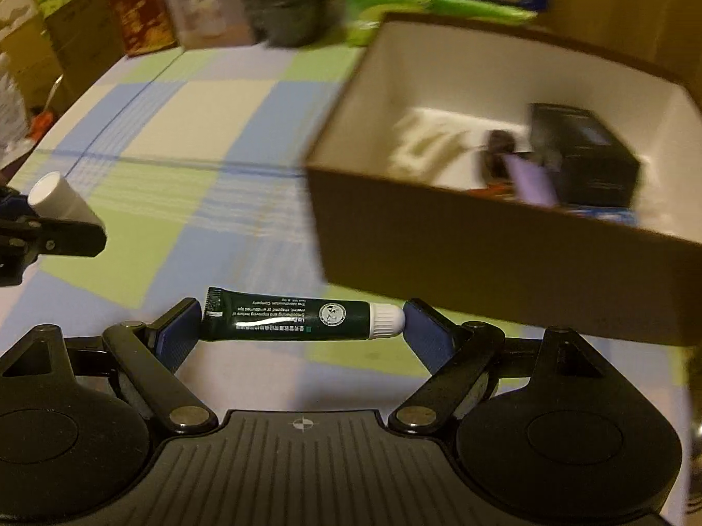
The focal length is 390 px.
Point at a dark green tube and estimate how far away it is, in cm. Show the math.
Location: (304, 315)
Edges: (302, 341), (306, 298)
Apparent span = sqrt((306 - 302)^2 + (341 - 298)^2) = 43 px
Actual span ≈ 1.6 cm
Depth = focal length * actual span / apparent span = 390 * 1.6 / 43 = 14.5 cm
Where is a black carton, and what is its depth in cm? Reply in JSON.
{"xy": [583, 156], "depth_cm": 23.7}
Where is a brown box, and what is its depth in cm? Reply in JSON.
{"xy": [485, 252], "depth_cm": 19.8}
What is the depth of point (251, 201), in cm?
35.7
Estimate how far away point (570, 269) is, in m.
0.18
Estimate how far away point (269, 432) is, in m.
0.05
